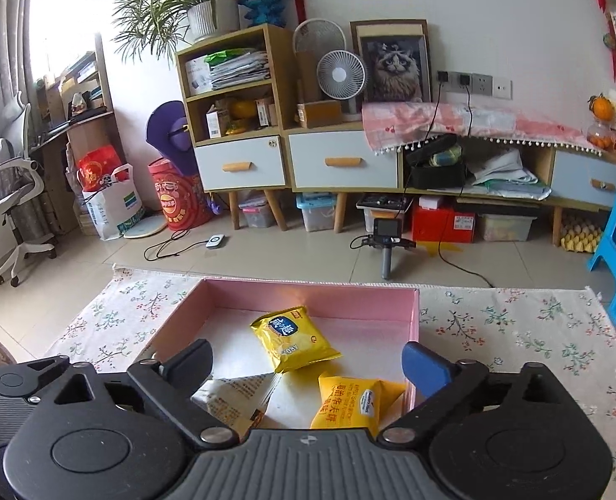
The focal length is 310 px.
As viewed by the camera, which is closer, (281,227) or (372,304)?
(372,304)

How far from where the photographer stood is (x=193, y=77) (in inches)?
40.12

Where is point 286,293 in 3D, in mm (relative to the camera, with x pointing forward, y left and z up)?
(343, 24, -48)

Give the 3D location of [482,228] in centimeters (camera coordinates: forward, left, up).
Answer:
(101.7, -63.9, 8.6)

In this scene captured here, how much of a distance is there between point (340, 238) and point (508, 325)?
89.4 cm

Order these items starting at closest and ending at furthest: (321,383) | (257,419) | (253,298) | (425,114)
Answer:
(257,419)
(321,383)
(253,298)
(425,114)

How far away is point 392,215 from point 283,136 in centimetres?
46.9

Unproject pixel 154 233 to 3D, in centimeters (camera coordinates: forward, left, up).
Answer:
(146.2, 78.8, 9.2)

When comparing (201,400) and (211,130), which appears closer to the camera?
(201,400)

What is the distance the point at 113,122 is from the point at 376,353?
1.98 meters

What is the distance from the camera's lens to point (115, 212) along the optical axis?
1469 mm

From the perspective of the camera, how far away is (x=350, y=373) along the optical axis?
0.899ft

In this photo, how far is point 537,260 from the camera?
886mm

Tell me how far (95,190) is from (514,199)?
1.89m

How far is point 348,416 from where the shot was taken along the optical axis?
0.18 meters

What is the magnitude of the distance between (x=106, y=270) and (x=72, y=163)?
745 millimetres

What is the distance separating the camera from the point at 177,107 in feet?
3.94

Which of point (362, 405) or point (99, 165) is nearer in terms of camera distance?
point (362, 405)

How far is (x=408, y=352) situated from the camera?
0.386 feet

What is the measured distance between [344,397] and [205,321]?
0.23 metres

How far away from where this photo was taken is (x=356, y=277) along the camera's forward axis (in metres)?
0.96

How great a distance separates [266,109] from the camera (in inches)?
44.64

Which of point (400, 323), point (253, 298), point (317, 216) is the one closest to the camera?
point (400, 323)
